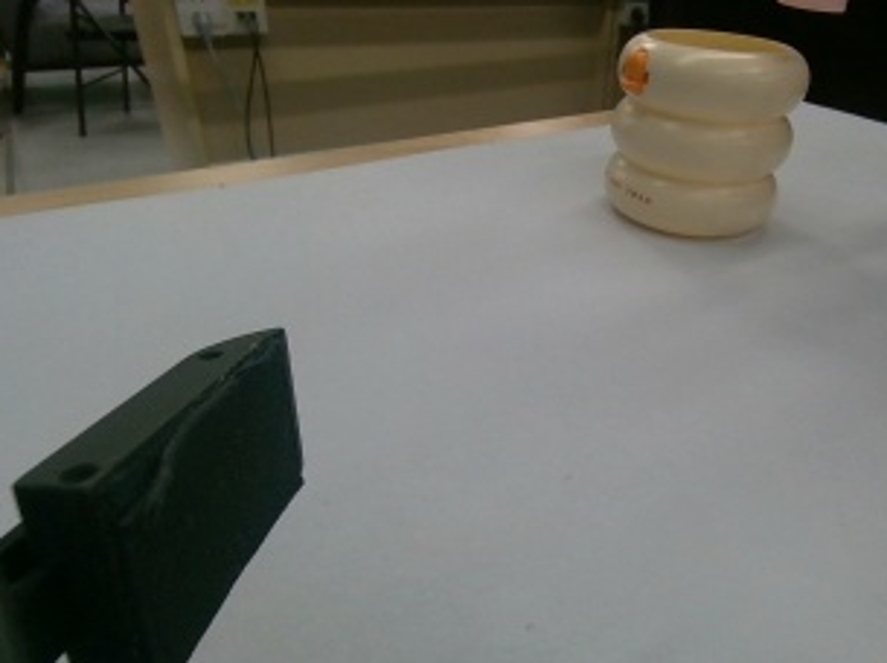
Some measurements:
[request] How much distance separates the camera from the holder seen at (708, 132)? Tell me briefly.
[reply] Measured from the camera, the holder seen at (708, 132) is 12.9 inches away.
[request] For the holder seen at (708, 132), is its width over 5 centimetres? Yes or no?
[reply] Yes.
